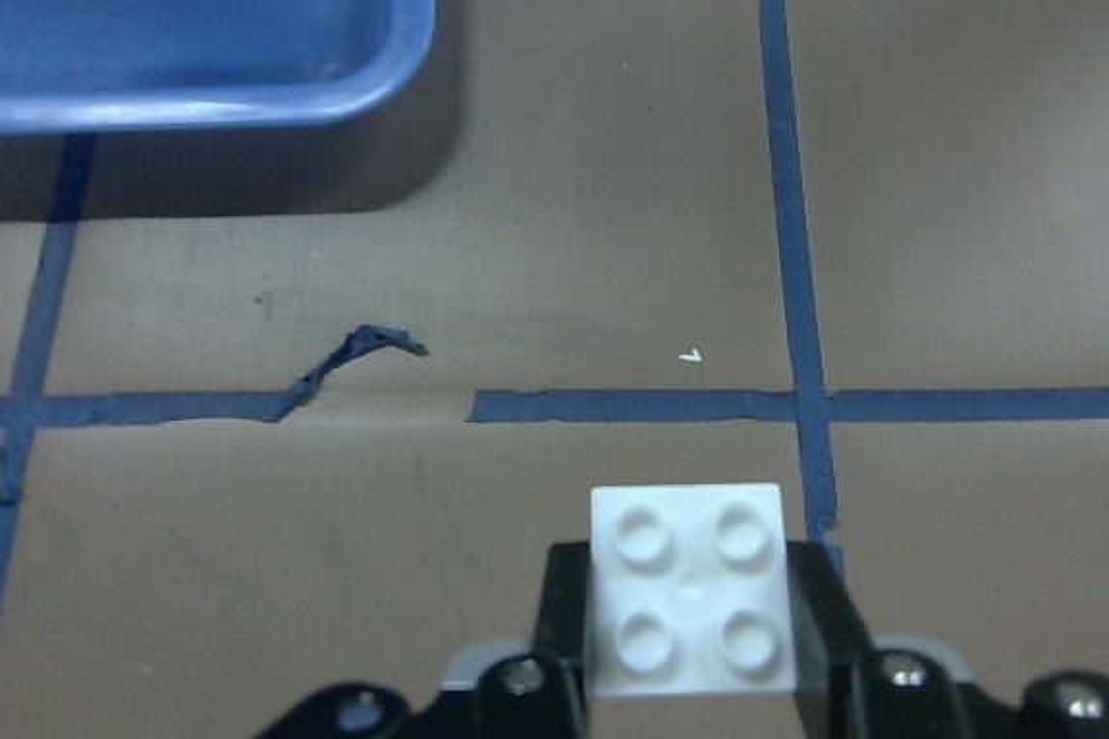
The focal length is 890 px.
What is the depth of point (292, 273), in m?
0.286
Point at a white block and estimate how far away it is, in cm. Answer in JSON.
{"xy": [687, 604], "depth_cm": 14.5}
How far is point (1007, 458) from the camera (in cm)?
27.3
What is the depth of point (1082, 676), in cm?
10.7
